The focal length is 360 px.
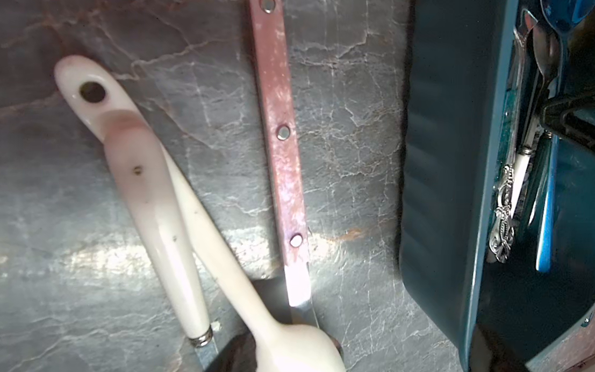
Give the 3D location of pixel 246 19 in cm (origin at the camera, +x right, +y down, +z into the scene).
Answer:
(-1.8, -5.9, 13.8)

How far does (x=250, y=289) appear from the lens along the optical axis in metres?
0.161

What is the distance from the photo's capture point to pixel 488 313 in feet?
0.703

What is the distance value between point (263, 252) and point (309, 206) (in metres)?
0.028

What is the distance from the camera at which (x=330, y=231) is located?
18.8cm

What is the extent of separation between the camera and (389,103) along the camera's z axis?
0.581 ft

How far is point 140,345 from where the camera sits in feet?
0.543

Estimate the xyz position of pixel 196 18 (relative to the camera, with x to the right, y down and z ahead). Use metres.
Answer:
(-0.034, -0.056, 0.132)

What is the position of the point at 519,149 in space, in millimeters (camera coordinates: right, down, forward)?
(147, -22, 217)

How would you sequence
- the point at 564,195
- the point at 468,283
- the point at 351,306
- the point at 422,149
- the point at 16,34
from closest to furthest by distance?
the point at 16,34, the point at 468,283, the point at 422,149, the point at 351,306, the point at 564,195

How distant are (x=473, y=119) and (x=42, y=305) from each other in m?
0.164

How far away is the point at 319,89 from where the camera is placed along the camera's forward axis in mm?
159

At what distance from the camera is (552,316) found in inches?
8.39

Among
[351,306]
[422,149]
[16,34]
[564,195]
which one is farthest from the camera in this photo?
[564,195]

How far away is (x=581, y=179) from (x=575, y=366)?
0.347 metres

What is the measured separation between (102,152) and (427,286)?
0.484 feet

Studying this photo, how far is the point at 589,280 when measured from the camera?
22.2 centimetres

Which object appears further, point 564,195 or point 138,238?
point 564,195

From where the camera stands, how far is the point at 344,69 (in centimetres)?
16.1

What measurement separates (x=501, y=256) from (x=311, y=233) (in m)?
0.149

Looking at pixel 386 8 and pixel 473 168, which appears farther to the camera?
pixel 386 8

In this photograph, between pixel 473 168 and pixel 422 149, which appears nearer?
pixel 473 168

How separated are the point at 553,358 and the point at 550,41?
13.82 inches
